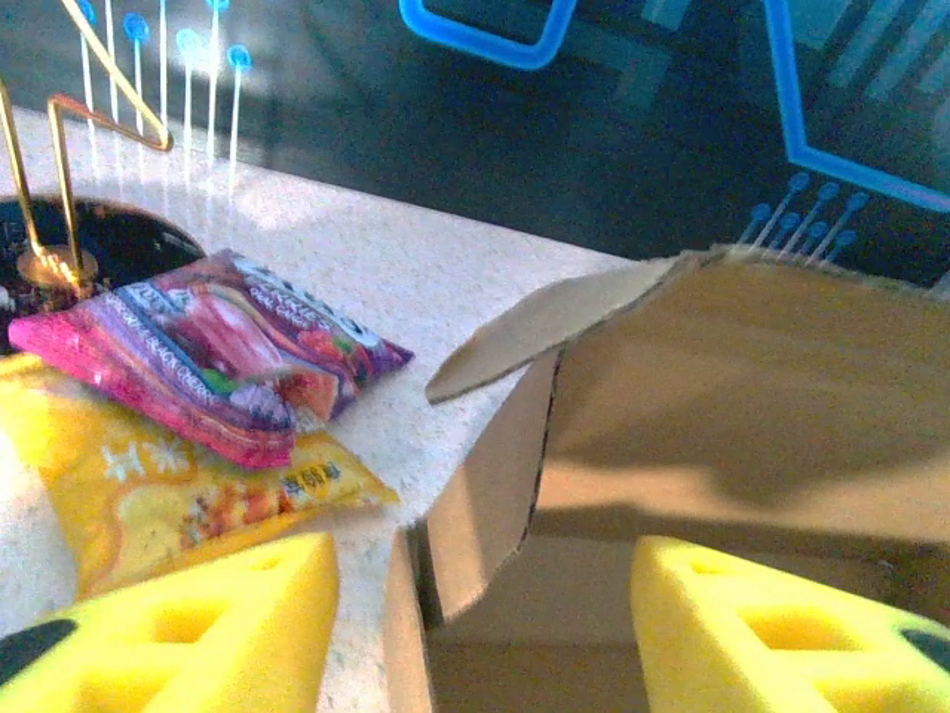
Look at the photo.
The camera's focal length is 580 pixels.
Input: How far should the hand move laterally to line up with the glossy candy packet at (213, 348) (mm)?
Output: 120 millimetres to the left
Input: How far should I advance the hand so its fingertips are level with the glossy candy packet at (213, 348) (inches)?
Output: around 6.2 inches
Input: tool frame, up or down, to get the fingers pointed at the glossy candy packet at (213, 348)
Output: down
